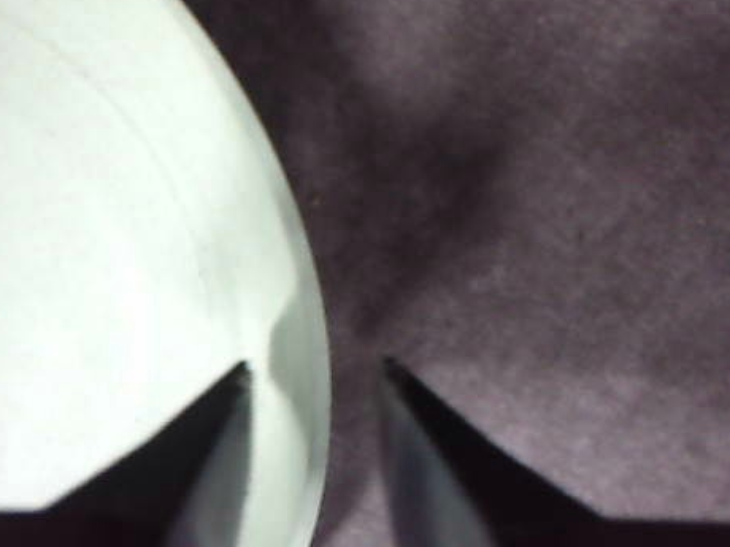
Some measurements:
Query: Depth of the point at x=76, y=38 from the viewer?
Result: roughly 12.5 cm
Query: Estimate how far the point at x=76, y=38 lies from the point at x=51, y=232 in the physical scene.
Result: roughly 4.3 cm
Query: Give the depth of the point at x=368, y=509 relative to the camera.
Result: roughly 16.0 cm
